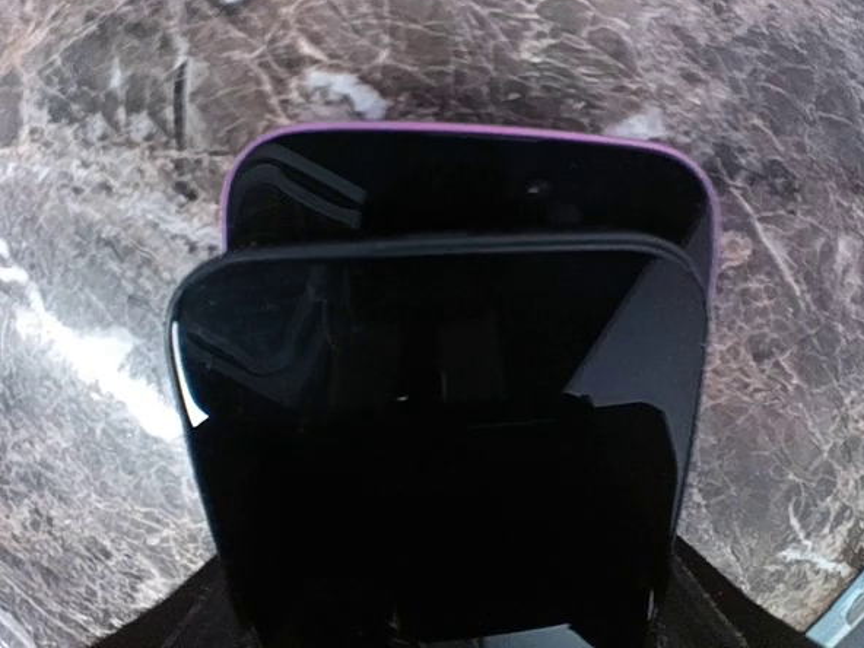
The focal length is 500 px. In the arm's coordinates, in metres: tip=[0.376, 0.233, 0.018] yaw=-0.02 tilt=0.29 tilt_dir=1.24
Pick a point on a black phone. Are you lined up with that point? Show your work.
Black phone: pixel (437, 384)
Spot straight below the gripper: (455, 553)
Offset right in the image ≈ -0.004 m
Offset up in the image ≈ 0.041 m
Image right, in the arm's axes = (cos(yaw), sin(yaw)) = (cos(-0.02), sin(-0.02)) = (1.000, -0.020)
Image up, in the arm's axes = (-sin(yaw), cos(yaw)) = (0.020, 1.000)
Move = offset right · image right + offset up · image up = -0.004 · (1.000, -0.020) + 0.041 · (0.020, 1.000) = (-0.003, 0.041) m
Target = tip + move = (0.376, 0.233) + (-0.003, 0.041) = (0.373, 0.274) m
Length of the move = √((-0.003)² + 0.041²) = 0.041 m
Lined up (within 0.02 m)? 0.041 ≥ 0.02, so no
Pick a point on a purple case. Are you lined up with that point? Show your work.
Purple case: pixel (437, 187)
Spot straight below the gripper: (455, 553)
Offset right in the image ≈ -0.002 m
Offset up in the image ≈ 0.071 m
Image right, in the arm's axes = (cos(yaw), sin(yaw)) = (cos(-0.02), sin(-0.02)) = (1.000, -0.020)
Image up, in the arm's axes = (-sin(yaw), cos(yaw)) = (0.020, 1.000)
Move = offset right · image right + offset up · image up = -0.002 · (1.000, -0.020) + 0.071 · (0.020, 1.000) = (-0.001, 0.071) m
Target = tip + move = (0.376, 0.233) + (-0.001, 0.071) = (0.375, 0.304) m
Length of the move = √((-0.001)² + 0.071²) = 0.071 m
Lined up (within 0.02 m)? 0.071 ≥ 0.02, so no
